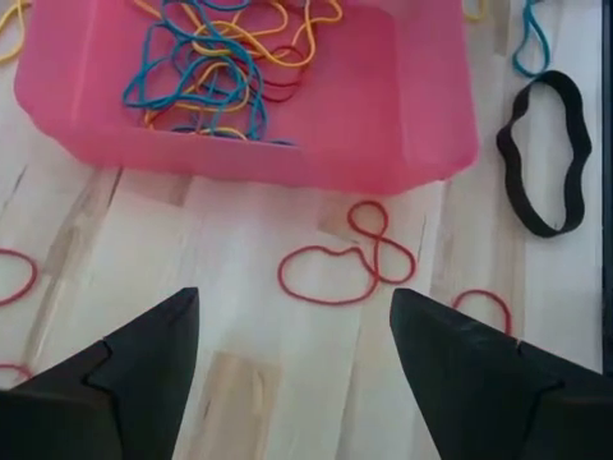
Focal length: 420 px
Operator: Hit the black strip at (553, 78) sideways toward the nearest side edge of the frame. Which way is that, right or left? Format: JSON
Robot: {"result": "right"}
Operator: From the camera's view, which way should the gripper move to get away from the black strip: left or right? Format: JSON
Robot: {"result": "left"}
